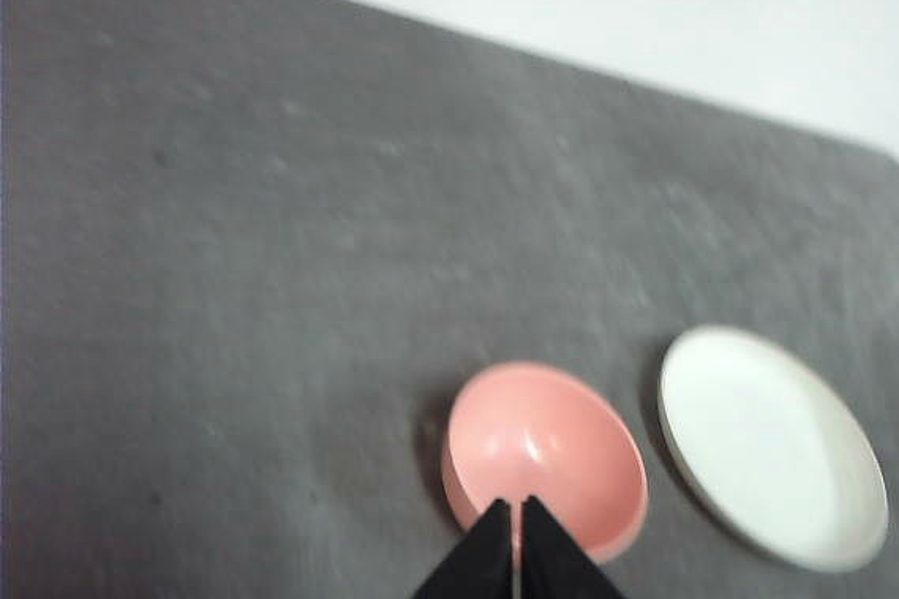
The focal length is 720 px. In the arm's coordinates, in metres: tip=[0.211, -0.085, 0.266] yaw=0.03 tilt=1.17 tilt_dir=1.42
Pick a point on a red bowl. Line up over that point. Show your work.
Red bowl: pixel (544, 457)
Going straight down, the gripper lands: below the image
Gap right in the image ~ 0.115 m
Gap up in the image ~ 0.197 m
Image right, in the arm's axes = (cos(yaw), sin(yaw)) = (cos(0.03), sin(0.03)) = (1.000, 0.030)
Image up, in the arm's axes = (-sin(yaw), cos(yaw)) = (-0.030, 1.000)
Move = gap right * image right + gap up * image up = 0.115 * (1.000, 0.030) + 0.197 * (-0.030, 1.000) = (0.109, 0.200) m
New position = tip + move = (0.211, -0.085) + (0.109, 0.200) = (0.320, 0.115) m
Length of the move = sqrt(0.109**2 + 0.200**2) = 0.228 m
Lined up before the move (within 0.02 m)? 0.228 >= 0.02, so no
